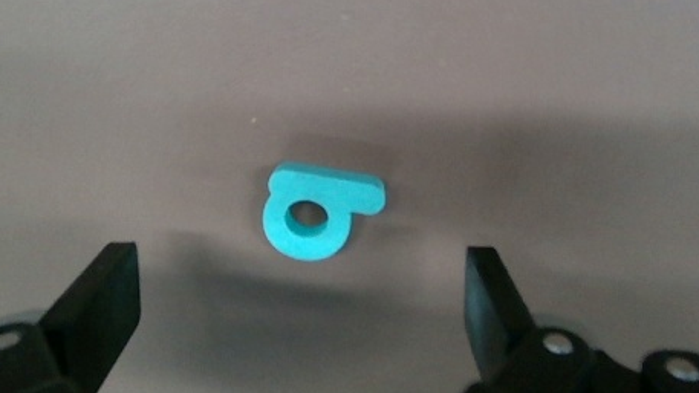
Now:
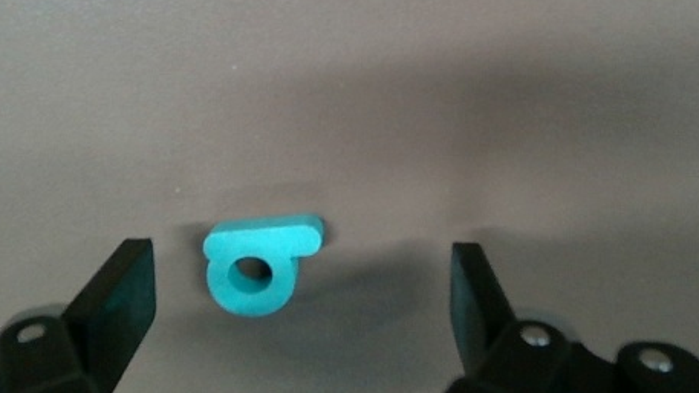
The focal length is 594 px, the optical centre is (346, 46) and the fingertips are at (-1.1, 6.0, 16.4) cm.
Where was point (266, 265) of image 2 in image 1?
[325, 213]
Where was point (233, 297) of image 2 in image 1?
[284, 235]
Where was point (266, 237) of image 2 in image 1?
[332, 187]
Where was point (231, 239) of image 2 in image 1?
[298, 179]
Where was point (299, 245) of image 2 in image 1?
[361, 202]
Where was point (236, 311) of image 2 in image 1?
[283, 250]
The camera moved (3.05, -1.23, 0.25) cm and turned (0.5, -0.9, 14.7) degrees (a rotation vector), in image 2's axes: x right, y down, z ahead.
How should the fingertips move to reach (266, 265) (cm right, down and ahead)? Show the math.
In image 1: (325, 213)
Lens distortion: small
With the camera's turn undone = (325, 213) rotated by (-0.5, 0.9, -14.7) degrees = (378, 217)
Shift in x = 378 - 266 = 112 px
Pixels from centre = 378 - 346 = 32 px
Depth = (focal length × move right - pixels from centre × move ahead) / shift = (594 × 3.05 - 32 × 0.25) / 112 = (1811.7 - 8) / 112 = 1803.7 / 112 = 16.1 cm
Right of the camera = (x - centre x) × depth / focal length = (266 - 346) × 16.1 / 594 = -2.2 cm
Down from the camera = (y - centre y) × depth / focal length = (265 - 46) × 16.1 / 594 = 5.9 cm
Offset = (right, down, depth) - fingertips = (-2.2, 5.9, 16.1) - (-1.1, 6.0, 16.4) = (-1.1, -0.1, -0.3) cm
Between the fingers? yes
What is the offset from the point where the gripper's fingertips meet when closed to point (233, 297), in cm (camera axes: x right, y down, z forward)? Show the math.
In image 1: (284, 235)
Lens distortion: small
With the camera's turn undone = (284, 235) rotated by (-0.5, 0.9, -14.7) degrees = (344, 249)
Shift in x = 344 - 233 = 111 px
Pixels from centre = 344 - 346 = -2 px
Depth = (focal length × move right - pixels from centre × move ahead) / shift = (594 × 3.05 - (-2) × 0.25) / 111 = (1811.7 - (-0.5)) / 111 = 1812.2 / 111 = 16.3 cm
Right of the camera = (x - centre x) × depth / focal length = (233 - 346) × 16.3 / 594 = -3.1 cm
Down from the camera = (y - centre y) × depth / focal length = (297 - 46) × 16.3 / 594 = 6.9 cm
Offset = (right, down, depth) - fingertips = (-3.1, 6.9, 16.3) - (-1.1, 6.0, 16.4) = (-2.0, 0.9, -0.1) cm
Between the fingers? maybe
